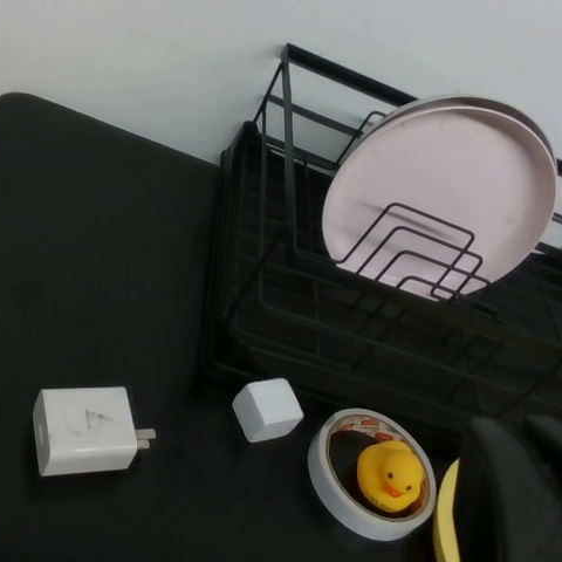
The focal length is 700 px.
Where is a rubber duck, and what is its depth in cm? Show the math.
Pixel: (389, 468)
Edge pixels: (390, 440), (390, 512)
Size in pixels = 512 - 440 = 72 px
Actual size ≈ 5.1 cm
Depth = focal length * actual size / size in pixels = 700 * 5.1 / 72 = 49.6 cm
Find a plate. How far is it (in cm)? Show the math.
Pixel: (453, 182)
Edge pixels: (344, 163), (542, 232)
Size in pixels = sqrt((542 - 344)^2 + (232 - 163)^2) = 210 px
Actual size ≈ 18.7 cm
Depth = focal length * actual size / size in pixels = 700 * 18.7 / 210 = 62.3 cm
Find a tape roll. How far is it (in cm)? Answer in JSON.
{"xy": [370, 526], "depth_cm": 48.0}
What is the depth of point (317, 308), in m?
0.627
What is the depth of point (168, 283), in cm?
59.4
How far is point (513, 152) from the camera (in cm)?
59.7
